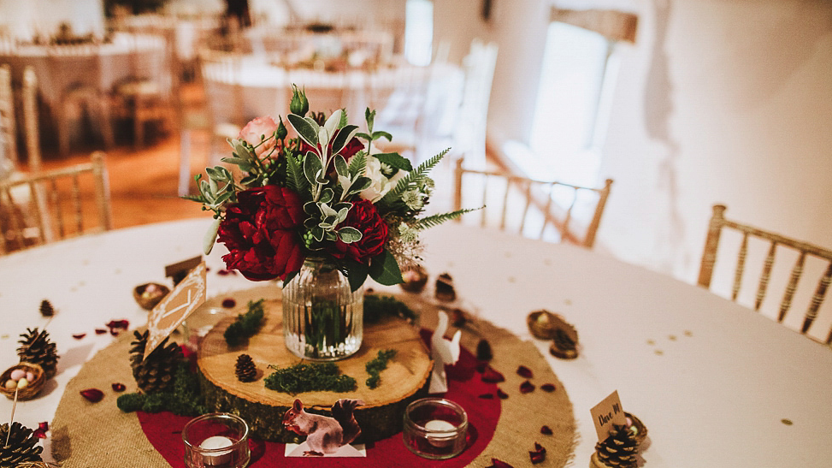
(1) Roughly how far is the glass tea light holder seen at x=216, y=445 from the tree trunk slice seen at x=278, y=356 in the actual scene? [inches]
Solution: 6.2 inches
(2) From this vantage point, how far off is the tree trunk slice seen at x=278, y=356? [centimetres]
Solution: 95.9 centimetres
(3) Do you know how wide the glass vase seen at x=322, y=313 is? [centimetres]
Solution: 10.4 centimetres
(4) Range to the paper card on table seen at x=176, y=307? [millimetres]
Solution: 912 millimetres
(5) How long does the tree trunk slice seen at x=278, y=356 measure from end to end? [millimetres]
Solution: 282 millimetres
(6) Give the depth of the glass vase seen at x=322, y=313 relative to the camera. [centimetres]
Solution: 92.2 centimetres
